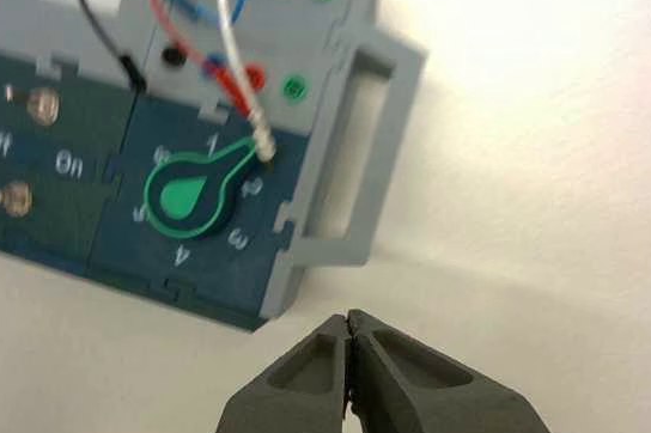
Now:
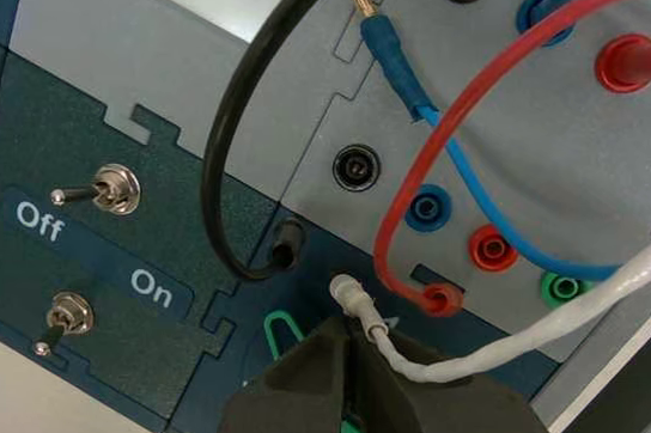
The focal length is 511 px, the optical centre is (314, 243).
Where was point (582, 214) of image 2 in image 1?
[289, 50]
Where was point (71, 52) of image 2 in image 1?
[14, 39]
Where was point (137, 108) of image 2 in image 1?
[52, 60]
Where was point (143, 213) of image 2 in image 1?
[60, 118]
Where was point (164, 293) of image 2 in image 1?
[77, 167]
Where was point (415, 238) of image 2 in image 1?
[212, 85]
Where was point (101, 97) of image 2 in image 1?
[32, 61]
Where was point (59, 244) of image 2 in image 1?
[8, 155]
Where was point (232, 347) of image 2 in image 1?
[124, 189]
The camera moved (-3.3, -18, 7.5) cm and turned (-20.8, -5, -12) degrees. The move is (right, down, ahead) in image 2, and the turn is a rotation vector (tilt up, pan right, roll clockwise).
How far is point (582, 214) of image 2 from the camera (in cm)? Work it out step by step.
Same point in image 1: (289, 50)
Lens distortion: small
With the camera's turn undone = (289, 50) rotated by (20.8, 5, 12) degrees = (407, -205)
Shift in y = -205 - 214 = -419 px
Pixels from centre = -205 - 243 = -448 px
Depth = (focal length * move down - pixels from centre * move ahead) / shift = (511 * (-18) - (-448) * 7.5) / (-419) = (-9198 - (-3360)) / (-419) = -5838 / (-419) = 13.9 cm
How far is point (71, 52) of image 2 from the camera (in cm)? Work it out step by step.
Same point in image 1: (14, 39)
Lens distortion: small
With the camera's turn undone = (14, 39) rotated by (20.8, 5, 12) degrees = (79, -281)
Shift in y = -281 - 52 = -333 px
Pixels from centre = -281 - 243 = -524 px
Depth = (focal length * move down - pixels from centre * move ahead) / shift = (511 * (-18) - (-524) * 7.5) / (-333) = (-9198 - (-3930)) / (-333) = -5268 / (-333) = 15.8 cm
